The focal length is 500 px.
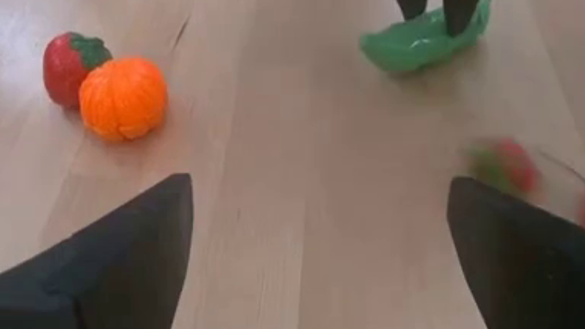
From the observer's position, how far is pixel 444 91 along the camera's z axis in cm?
29.5

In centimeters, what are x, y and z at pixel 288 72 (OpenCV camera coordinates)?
(-0.3, -6.0, 32.2)

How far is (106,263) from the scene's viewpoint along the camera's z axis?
0.064 m

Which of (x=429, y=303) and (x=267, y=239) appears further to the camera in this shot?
(x=267, y=239)

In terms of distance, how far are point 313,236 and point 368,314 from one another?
0.046 meters

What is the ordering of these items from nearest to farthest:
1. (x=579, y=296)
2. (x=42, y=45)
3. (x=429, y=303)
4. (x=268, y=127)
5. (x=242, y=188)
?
(x=579, y=296) → (x=429, y=303) → (x=242, y=188) → (x=268, y=127) → (x=42, y=45)

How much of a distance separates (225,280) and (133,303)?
17.9 centimetres

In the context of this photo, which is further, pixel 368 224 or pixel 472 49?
pixel 472 49

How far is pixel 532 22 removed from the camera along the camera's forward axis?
1.045 feet

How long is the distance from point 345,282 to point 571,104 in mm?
162

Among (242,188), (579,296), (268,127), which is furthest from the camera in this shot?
(268,127)

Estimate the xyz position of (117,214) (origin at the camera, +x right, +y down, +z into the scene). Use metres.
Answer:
(-0.028, 0.008, 0.080)

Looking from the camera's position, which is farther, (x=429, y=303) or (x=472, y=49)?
(x=472, y=49)

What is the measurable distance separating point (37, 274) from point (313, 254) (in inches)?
7.51

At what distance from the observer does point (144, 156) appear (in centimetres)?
29.6

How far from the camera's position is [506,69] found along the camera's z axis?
298mm

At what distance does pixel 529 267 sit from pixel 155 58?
0.314m

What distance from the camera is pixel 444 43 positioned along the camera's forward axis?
0.291m

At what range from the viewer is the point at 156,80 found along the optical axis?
0.964 ft

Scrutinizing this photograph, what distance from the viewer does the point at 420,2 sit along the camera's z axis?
30.1cm

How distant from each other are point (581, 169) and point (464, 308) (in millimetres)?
98

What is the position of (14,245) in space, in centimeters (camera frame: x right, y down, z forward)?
(-15.1, 4.4, 27.0)

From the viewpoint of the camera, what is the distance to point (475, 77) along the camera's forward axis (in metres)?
0.298
